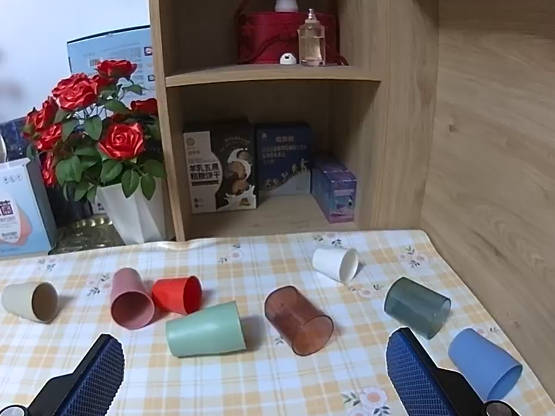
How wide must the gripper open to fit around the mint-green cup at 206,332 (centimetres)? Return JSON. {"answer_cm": 6.3}
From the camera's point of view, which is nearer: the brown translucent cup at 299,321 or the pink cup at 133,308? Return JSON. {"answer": "brown translucent cup"}
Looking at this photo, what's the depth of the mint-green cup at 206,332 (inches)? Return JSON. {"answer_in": 19.2}
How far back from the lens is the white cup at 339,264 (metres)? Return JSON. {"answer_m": 0.625}
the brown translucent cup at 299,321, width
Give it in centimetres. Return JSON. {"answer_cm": 6.0}
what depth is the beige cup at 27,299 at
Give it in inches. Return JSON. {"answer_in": 21.2}
